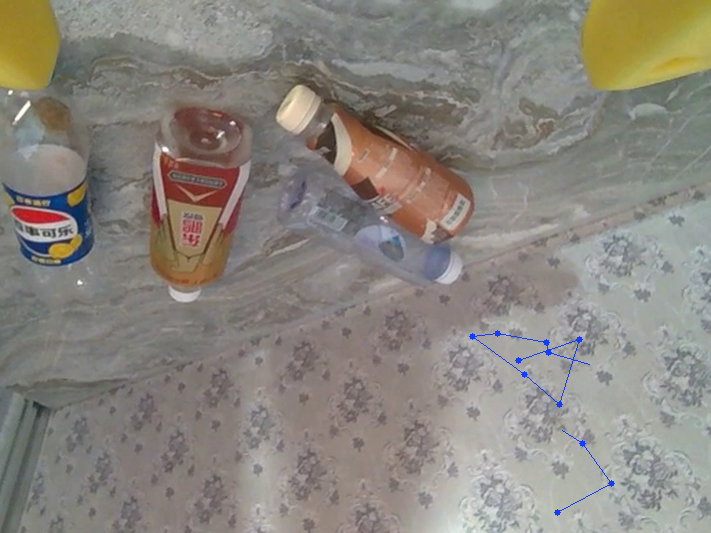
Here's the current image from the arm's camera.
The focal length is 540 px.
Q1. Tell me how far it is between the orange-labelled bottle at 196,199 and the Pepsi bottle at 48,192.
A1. 4.0 inches

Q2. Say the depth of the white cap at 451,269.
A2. 19.8 inches

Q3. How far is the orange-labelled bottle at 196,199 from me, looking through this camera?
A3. 14.7 inches

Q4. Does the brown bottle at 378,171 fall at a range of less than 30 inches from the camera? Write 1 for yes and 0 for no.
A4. 1

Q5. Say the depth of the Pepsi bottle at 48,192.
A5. 14.3 inches

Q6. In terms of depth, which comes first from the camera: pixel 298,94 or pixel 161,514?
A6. pixel 298,94

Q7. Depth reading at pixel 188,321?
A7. 23.4 inches

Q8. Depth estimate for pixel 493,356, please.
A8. 20.6 inches

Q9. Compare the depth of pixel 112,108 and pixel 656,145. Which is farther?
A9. pixel 656,145

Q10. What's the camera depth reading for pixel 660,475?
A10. 16.3 inches

